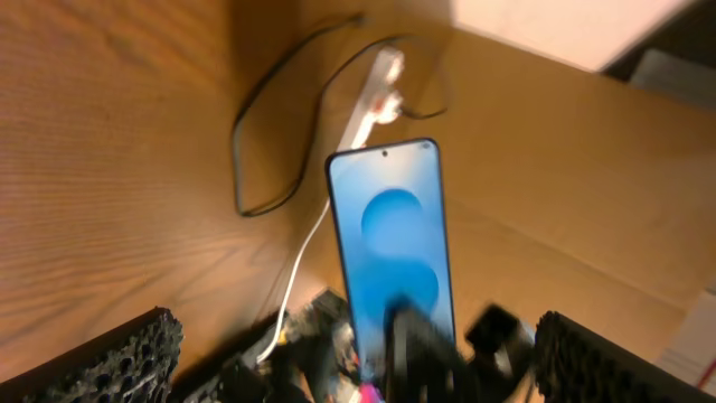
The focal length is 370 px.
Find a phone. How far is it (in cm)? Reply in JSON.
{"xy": [384, 178], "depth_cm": 22.9}
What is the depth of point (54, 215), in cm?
22.6
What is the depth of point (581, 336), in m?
0.077
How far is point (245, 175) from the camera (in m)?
0.402
